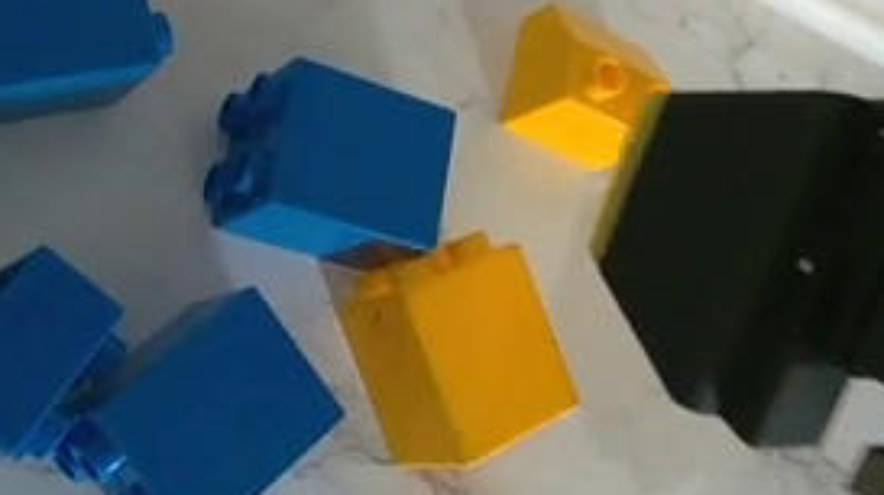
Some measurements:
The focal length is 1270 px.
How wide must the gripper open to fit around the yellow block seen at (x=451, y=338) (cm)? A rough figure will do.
4 centimeters
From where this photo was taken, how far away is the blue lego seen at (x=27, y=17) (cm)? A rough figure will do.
It's roughly 23 centimeters from the lens.
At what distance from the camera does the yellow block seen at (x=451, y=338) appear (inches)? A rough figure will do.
10 inches from the camera.
